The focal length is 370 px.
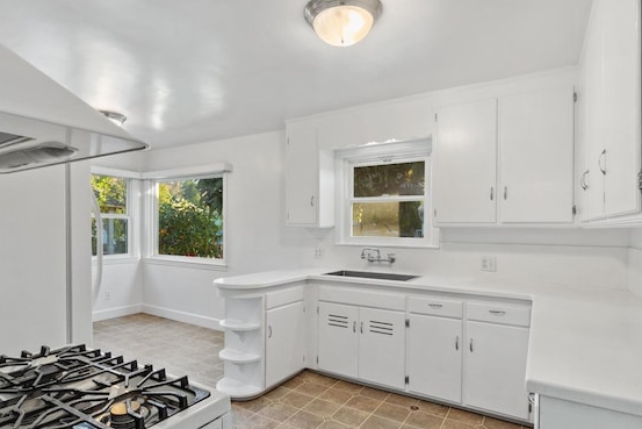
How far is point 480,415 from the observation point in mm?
2607

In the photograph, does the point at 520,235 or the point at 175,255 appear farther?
the point at 175,255

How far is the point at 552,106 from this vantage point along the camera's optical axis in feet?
8.69

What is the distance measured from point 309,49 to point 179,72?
0.99 metres

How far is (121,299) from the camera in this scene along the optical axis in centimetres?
516

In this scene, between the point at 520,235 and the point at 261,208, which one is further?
the point at 261,208

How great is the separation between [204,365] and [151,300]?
7.66ft

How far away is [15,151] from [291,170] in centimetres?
277

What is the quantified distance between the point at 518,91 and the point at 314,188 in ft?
6.05

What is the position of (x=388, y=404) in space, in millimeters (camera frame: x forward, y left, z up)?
(2749, -494, -1402)

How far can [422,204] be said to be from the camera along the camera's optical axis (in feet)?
11.5

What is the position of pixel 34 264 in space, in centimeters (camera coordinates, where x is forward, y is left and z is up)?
(164, 132, -23)

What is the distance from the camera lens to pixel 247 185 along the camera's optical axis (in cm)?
449

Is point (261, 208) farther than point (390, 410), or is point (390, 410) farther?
point (261, 208)

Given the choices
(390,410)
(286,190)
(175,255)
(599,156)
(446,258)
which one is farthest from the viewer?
(175,255)

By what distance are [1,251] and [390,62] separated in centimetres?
240

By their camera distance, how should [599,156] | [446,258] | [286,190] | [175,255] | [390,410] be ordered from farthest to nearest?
[175,255] → [286,190] → [446,258] → [390,410] → [599,156]

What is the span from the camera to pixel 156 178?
5327mm

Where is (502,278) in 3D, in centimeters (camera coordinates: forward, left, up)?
(301, -143, -51)

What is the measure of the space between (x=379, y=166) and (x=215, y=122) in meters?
1.80

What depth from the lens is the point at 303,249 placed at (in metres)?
4.06

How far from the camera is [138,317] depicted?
5.08 metres

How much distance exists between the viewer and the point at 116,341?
4092 millimetres
